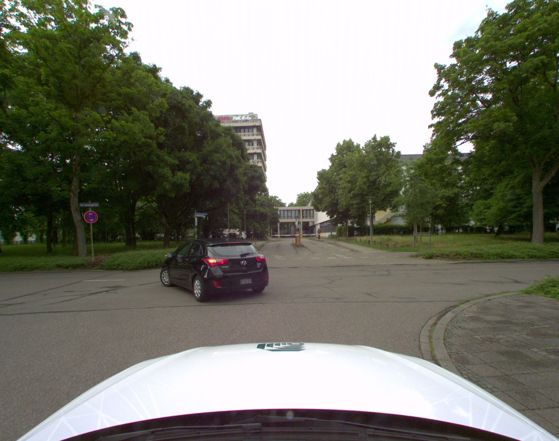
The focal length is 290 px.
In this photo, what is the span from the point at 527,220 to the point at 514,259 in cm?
972

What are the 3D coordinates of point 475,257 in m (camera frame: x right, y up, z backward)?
(10.12, -1.93, -15.02)

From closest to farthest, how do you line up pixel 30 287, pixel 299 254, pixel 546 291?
pixel 546 291, pixel 30 287, pixel 299 254

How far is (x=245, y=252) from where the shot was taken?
6.98m

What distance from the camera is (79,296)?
7.67 meters

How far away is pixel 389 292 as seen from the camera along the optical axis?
7.35m

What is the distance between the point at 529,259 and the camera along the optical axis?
14.8 m

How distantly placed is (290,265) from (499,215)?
19156mm

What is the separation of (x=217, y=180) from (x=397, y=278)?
14300 millimetres

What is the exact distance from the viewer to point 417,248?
20.9 metres

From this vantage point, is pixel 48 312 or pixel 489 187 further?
pixel 489 187

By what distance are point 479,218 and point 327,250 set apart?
14.6 meters

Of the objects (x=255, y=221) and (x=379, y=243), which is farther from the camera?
(x=255, y=221)

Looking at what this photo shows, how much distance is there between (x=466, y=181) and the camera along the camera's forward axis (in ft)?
97.6

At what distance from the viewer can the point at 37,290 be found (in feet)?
29.0

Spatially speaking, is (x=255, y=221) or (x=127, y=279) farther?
(x=255, y=221)

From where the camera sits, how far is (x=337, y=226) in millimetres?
52002

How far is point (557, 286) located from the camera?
6469 millimetres

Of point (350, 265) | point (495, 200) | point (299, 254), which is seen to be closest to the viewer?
point (350, 265)

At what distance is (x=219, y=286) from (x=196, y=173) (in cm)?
1439

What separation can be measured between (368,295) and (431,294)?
5.15 feet

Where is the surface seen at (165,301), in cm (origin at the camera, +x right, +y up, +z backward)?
(-272, -193, -681)

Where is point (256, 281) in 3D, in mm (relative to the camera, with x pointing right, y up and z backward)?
(-537, -1414, -6707)
